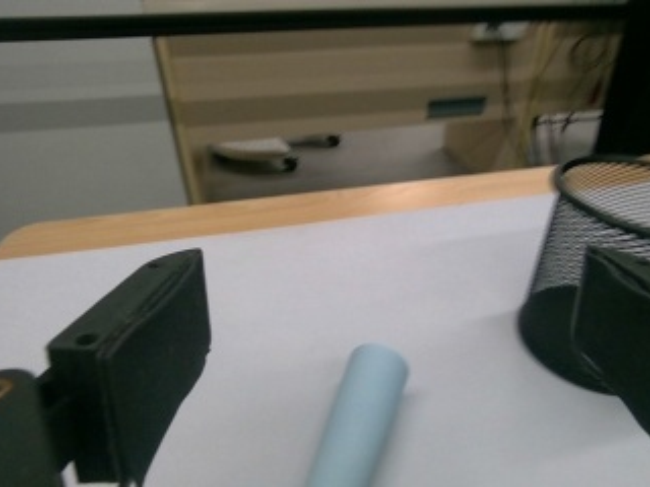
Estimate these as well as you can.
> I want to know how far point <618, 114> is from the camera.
1341 millimeters
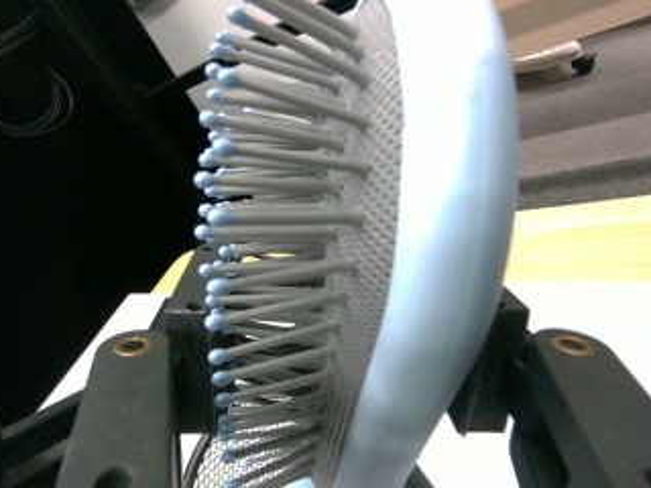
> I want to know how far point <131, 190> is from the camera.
1392 millimeters
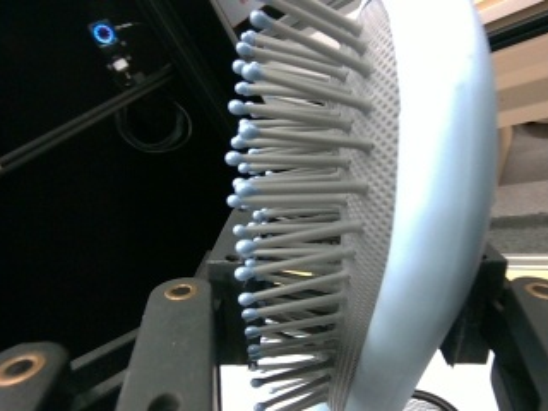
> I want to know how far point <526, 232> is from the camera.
1178 millimeters
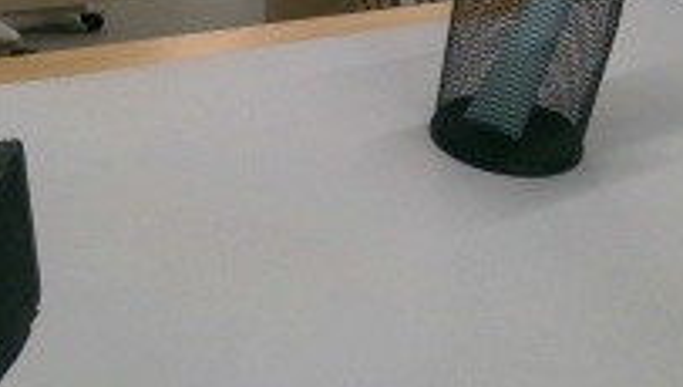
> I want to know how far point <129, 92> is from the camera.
420 millimeters
